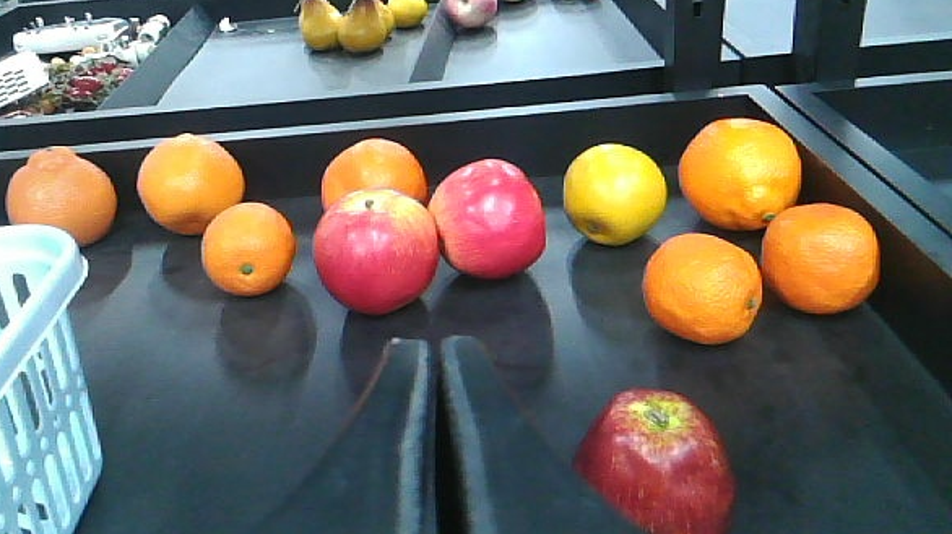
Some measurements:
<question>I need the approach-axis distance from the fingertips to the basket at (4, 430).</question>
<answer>199 millimeters or so.</answer>
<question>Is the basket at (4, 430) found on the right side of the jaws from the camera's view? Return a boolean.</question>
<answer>false</answer>
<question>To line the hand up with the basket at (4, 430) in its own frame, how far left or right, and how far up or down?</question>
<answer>Move the gripper 186 millimeters left and 153 millimeters down.</answer>
